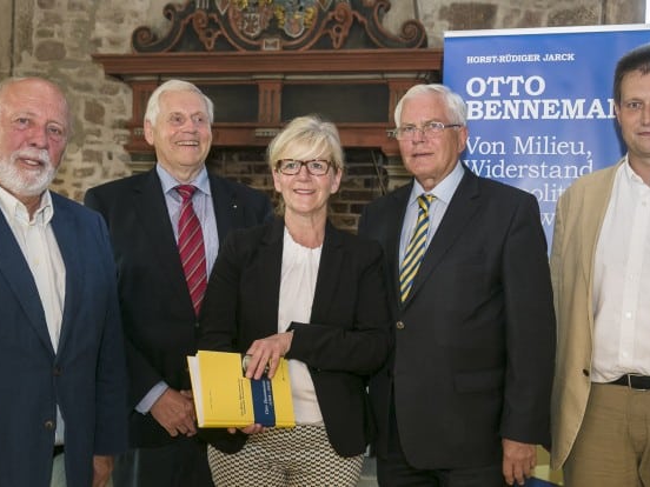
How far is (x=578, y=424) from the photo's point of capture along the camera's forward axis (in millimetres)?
2576

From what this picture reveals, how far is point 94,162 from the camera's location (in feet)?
23.6

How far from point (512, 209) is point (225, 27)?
4.60 metres

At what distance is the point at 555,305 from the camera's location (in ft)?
9.33

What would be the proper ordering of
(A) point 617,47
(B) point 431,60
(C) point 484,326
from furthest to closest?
(B) point 431,60 > (A) point 617,47 > (C) point 484,326

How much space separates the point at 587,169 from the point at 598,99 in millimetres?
356

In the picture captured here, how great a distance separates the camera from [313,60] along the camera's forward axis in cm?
637

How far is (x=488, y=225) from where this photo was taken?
2.56 meters

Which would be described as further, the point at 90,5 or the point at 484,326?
the point at 90,5

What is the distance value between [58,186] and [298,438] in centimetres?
552

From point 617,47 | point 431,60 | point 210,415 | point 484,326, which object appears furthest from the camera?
point 431,60

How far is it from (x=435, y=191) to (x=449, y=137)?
18cm

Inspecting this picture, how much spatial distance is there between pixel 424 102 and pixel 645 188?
29.7 inches

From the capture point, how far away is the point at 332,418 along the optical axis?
89.9 inches

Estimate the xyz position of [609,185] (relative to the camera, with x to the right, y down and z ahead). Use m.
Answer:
(0.93, -0.19, 2.68)

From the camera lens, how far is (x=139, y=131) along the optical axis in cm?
667

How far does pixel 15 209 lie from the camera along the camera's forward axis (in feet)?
7.48

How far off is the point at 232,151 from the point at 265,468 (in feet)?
16.0

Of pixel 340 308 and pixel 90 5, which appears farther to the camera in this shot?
pixel 90 5

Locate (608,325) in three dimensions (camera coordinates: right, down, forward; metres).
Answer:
(0.88, 0.25, 2.55)

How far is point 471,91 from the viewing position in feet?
13.8

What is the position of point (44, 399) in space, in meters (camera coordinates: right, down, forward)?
(-0.74, 0.41, 2.18)
